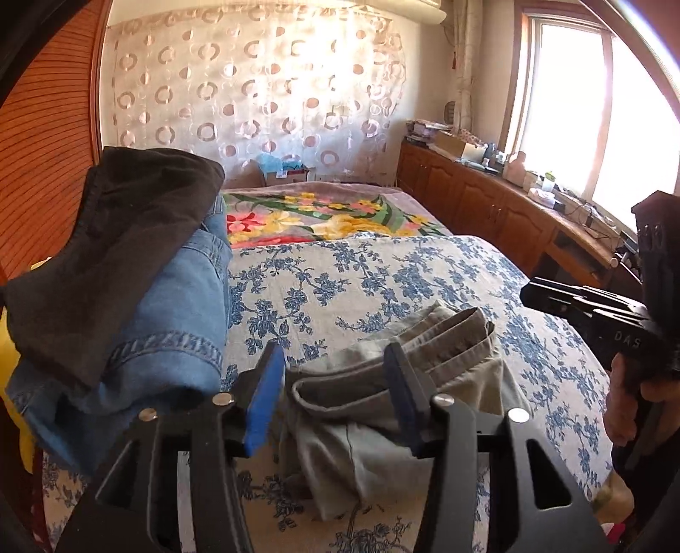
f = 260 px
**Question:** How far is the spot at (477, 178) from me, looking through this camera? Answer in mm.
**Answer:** 1373 mm from the camera.

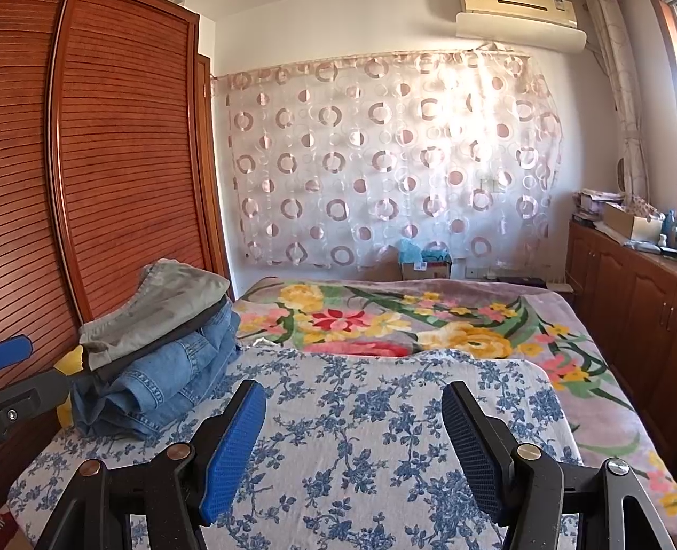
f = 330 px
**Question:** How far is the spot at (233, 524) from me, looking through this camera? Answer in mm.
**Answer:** 223 mm from the camera.

